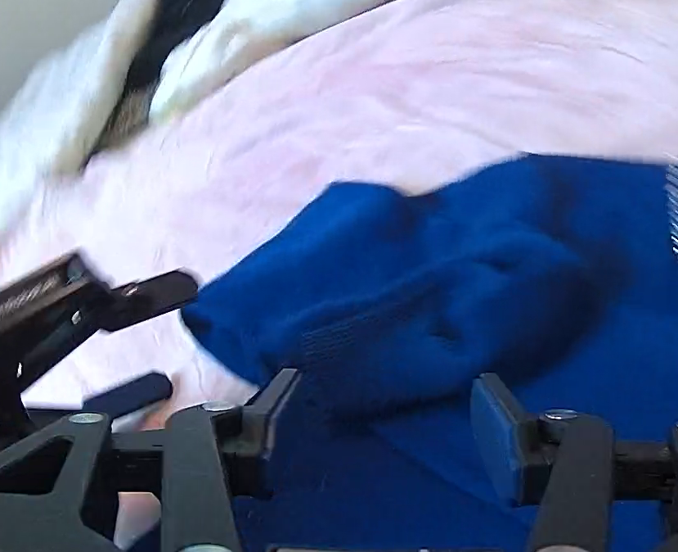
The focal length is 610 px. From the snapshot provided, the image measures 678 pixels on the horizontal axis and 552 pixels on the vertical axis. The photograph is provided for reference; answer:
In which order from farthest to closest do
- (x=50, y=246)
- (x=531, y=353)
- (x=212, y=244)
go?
(x=50, y=246) > (x=212, y=244) > (x=531, y=353)

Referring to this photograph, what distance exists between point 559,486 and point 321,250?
0.872 ft

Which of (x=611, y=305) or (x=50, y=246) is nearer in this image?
(x=611, y=305)

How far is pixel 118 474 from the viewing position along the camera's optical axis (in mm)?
88

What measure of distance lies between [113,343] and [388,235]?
7.94 inches

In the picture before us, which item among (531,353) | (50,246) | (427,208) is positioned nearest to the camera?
(531,353)

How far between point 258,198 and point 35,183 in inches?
18.06

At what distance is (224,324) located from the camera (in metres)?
0.34

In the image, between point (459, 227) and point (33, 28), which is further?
point (33, 28)

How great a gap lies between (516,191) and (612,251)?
6.4 cm

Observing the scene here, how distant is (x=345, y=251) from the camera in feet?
1.08

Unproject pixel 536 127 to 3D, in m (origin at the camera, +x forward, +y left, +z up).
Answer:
(0.366, -0.125, 0.094)

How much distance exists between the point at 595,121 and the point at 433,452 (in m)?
0.23

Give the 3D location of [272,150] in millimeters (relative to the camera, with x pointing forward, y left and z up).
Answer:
(489, 55, 102)

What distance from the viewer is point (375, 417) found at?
25.4 cm

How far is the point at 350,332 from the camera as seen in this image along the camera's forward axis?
274 mm

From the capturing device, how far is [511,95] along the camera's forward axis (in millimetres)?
402

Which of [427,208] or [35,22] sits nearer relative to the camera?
[427,208]

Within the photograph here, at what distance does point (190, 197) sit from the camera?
48.4cm

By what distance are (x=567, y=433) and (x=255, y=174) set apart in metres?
0.41

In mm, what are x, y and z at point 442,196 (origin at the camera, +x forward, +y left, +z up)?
(350, -60, 46)

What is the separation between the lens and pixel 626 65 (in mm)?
374

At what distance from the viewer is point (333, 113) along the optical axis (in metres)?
0.48
